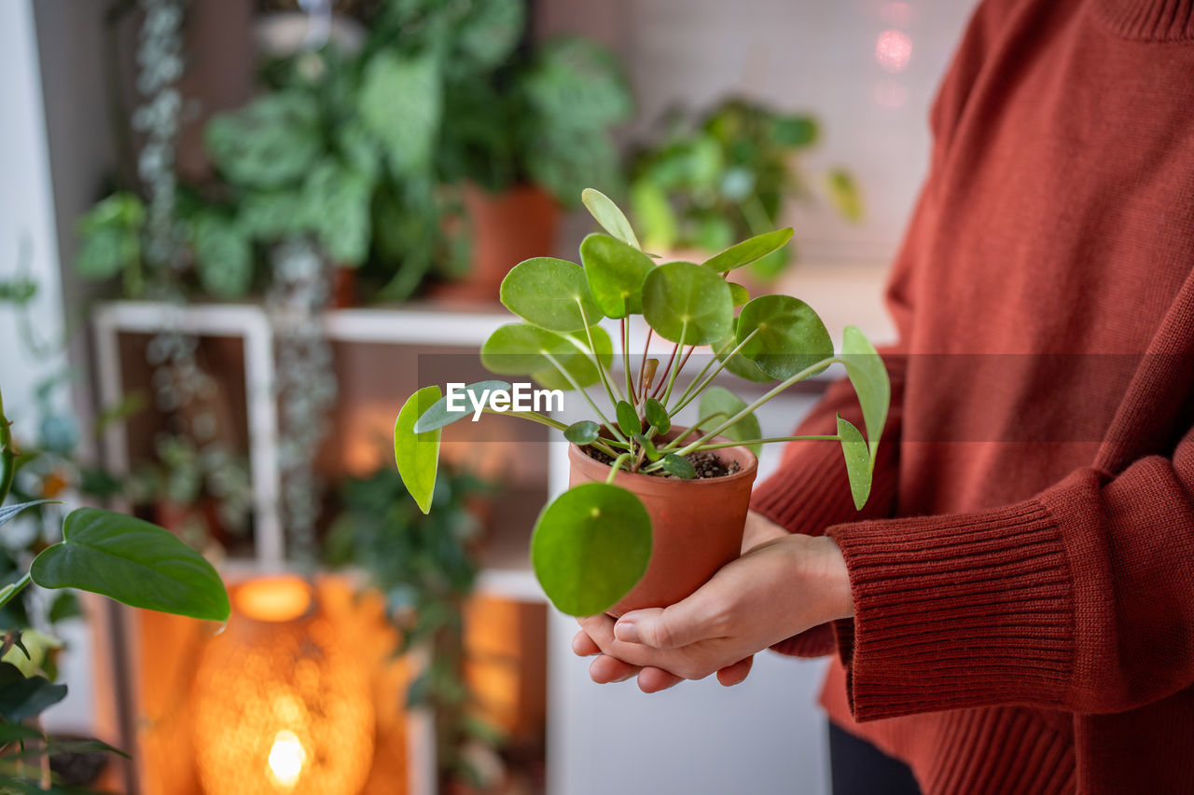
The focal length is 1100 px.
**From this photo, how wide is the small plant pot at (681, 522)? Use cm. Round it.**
About 12 centimetres across.

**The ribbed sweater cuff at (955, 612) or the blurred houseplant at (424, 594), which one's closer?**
It looks like the ribbed sweater cuff is nearer.

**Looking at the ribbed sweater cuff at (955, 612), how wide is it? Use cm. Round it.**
roughly 12 centimetres

